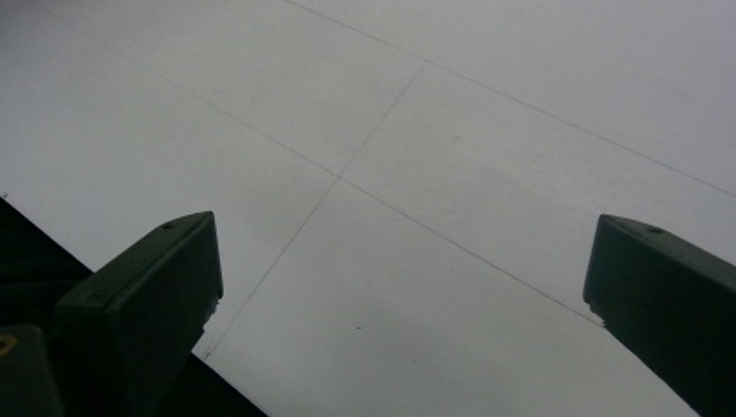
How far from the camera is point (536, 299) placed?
0.17 metres

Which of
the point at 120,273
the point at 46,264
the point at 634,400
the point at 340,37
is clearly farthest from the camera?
the point at 340,37

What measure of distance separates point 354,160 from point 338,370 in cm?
10.5

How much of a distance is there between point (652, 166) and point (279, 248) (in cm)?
19.5

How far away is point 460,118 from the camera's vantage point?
214 millimetres

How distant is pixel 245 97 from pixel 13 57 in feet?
0.55

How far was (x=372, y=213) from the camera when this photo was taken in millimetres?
196

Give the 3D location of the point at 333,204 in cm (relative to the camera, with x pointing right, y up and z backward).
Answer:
(-1.8, 0.2, -19.9)

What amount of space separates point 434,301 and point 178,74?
20.6 cm

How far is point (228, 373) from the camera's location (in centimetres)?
17.1

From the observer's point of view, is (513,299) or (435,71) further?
(435,71)

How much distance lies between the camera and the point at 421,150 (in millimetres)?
208

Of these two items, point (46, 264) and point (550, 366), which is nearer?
point (550, 366)

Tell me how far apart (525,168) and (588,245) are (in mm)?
49

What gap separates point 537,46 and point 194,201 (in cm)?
21.8

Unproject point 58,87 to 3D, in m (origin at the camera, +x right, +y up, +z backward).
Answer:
(-0.197, 0.077, -0.240)

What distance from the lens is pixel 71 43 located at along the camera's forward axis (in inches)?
10.02

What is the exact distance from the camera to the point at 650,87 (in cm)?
21.4

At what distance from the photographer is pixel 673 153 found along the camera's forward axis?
0.650ft

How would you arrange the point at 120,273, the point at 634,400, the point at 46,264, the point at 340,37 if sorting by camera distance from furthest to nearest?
the point at 340,37, the point at 46,264, the point at 634,400, the point at 120,273

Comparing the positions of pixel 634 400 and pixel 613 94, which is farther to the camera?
pixel 613 94

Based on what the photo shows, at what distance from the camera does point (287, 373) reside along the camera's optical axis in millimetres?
170

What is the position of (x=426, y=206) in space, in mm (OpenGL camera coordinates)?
(30, 1, -196)
